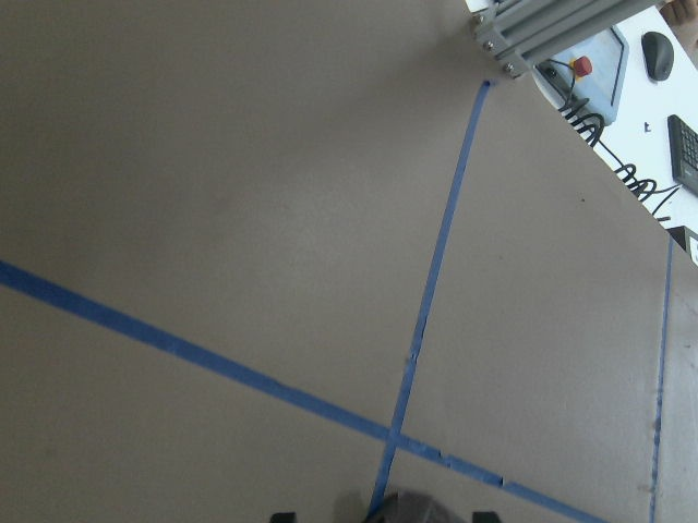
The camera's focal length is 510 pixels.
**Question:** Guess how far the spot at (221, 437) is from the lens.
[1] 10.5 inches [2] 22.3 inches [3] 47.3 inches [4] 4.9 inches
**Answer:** [1]

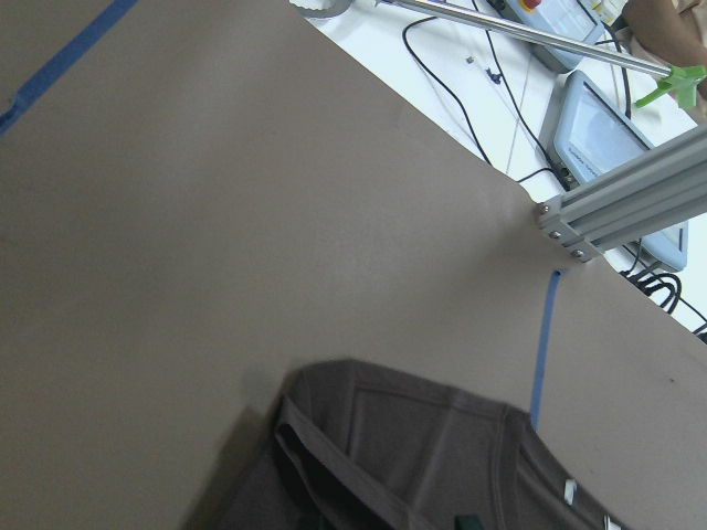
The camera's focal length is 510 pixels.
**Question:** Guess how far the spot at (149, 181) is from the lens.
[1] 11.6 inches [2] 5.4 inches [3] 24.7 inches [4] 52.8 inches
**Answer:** [1]

